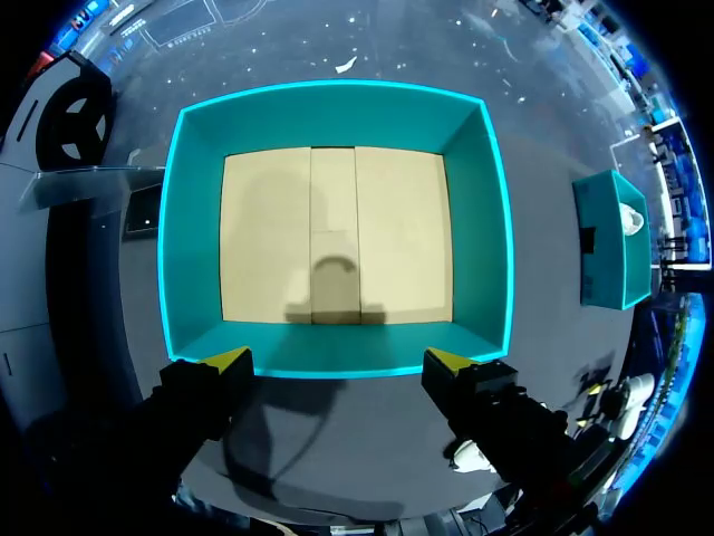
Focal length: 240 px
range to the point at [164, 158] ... 318mm.
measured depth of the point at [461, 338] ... 257mm.
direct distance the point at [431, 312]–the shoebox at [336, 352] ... 170mm.
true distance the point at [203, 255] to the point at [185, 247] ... 45mm.
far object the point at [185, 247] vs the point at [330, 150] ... The point at [330, 150].
